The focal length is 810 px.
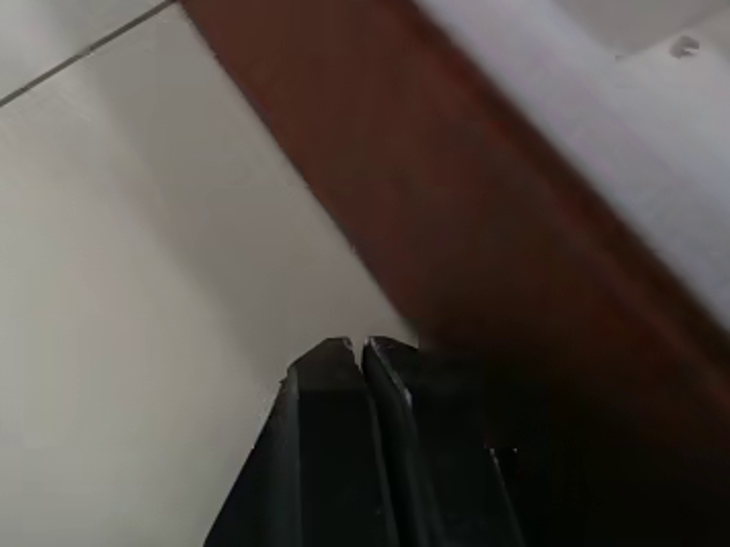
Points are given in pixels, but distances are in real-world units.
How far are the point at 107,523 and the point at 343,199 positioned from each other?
2.10 inches

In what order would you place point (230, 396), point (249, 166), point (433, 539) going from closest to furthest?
point (433, 539)
point (230, 396)
point (249, 166)

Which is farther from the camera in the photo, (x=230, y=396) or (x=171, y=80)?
(x=171, y=80)

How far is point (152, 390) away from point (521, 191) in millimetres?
61

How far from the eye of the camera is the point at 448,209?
0.274ft

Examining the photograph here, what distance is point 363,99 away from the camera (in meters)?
0.091

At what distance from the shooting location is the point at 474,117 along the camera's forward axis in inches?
2.84

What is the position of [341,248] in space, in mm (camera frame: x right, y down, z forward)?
(-4, -4, 120)

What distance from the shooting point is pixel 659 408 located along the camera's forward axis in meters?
0.068

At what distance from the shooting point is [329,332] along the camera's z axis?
0.369 ft

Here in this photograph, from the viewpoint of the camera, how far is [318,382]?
0.073 m

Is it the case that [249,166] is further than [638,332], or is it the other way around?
[249,166]

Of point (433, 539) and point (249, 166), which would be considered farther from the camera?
point (249, 166)

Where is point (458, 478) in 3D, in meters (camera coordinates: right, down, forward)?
(0.007, 0.017, 0.066)

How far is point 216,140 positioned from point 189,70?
0.70 inches

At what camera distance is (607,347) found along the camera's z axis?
0.228 ft

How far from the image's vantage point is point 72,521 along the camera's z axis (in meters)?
0.098

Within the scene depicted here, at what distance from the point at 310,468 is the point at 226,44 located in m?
0.090

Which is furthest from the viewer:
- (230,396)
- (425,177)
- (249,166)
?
(249,166)

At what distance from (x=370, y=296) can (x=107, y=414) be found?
4.0 centimetres

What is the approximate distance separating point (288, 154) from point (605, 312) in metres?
0.073

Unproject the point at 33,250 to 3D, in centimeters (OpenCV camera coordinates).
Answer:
(-5.2, -0.4, 12.2)

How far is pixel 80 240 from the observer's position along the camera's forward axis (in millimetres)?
123
